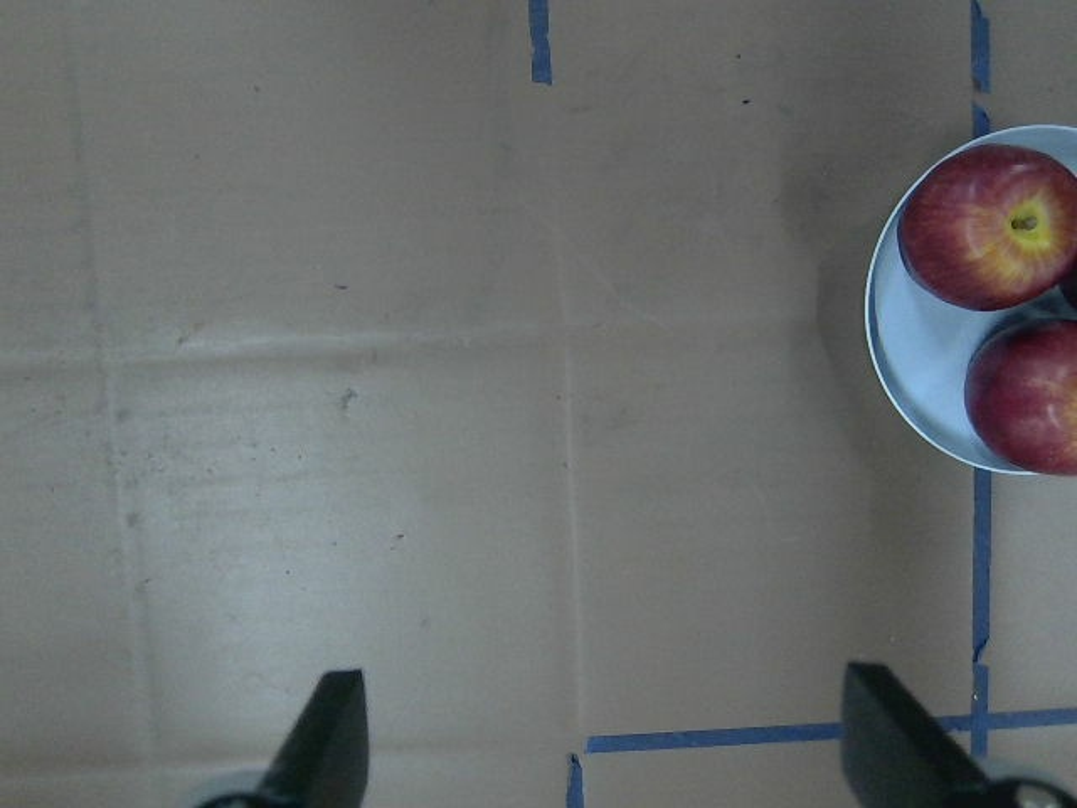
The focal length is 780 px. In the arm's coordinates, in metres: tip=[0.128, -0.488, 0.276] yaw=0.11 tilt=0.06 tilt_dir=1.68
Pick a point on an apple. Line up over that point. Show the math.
Apple: pixel (988, 223)
Spot straight below the gripper: (566, 491)
Error right in the picture ≈ 0.193 m
Error up in the picture ≈ 0.131 m
Picture right, in the arm's axes = (cos(yaw), sin(yaw)) = (cos(0.11), sin(0.11)) = (0.994, 0.110)
Picture up, in the arm's axes = (-sin(yaw), cos(yaw)) = (-0.110, 0.994)
Move = error right × picture right + error up × picture up = 0.193 × (0.994, 0.110) + 0.131 × (-0.110, 0.994) = (0.177, 0.151) m
Target = tip + move = (0.128, -0.488) + (0.177, 0.151) = (0.305, -0.337) m
Length of the move = √(0.177² + 0.151²) = 0.233 m
Already lined up (within 0.02 m)? 0.233 ≥ 0.02, so no
